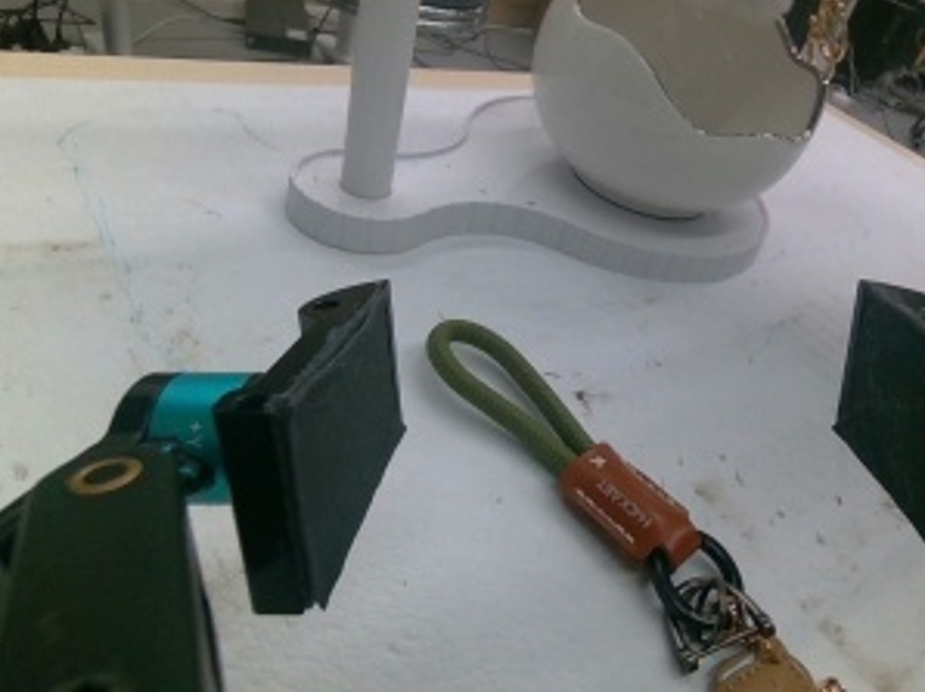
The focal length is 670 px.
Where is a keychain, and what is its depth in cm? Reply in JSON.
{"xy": [718, 622], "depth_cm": 16.7}
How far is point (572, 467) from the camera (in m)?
0.19
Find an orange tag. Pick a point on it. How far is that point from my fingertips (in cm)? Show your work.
Where the fingertips would meet: at (623, 357), depth ≈ 11.2 cm
Orange tag: at (631, 510), depth ≈ 18.0 cm
Ahead = object depth - fingertip depth = 18.0 - 11.2 = 6.8 cm
Right of the fingertips ≈ 0.9 cm
Down from the fingertips ≈ 4.5 cm
Distance = sqrt(ahead^2 + right^2 + down^2) = sqrt(6.8^2 + 0.9^2 + 4.5^2) = 8.2 cm
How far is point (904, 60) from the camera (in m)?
3.61
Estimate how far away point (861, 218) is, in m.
0.46
